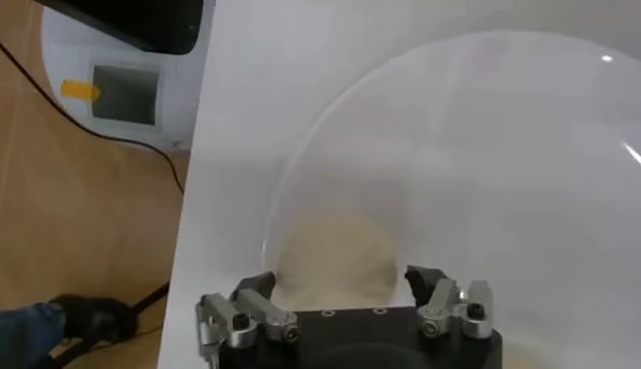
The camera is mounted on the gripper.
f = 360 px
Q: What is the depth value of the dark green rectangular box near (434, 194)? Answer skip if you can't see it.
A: skip
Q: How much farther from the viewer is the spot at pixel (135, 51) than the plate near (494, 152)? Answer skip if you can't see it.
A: about 58.4 centimeters
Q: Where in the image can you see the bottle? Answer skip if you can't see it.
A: skip
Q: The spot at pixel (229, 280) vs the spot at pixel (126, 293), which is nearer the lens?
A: the spot at pixel (229, 280)
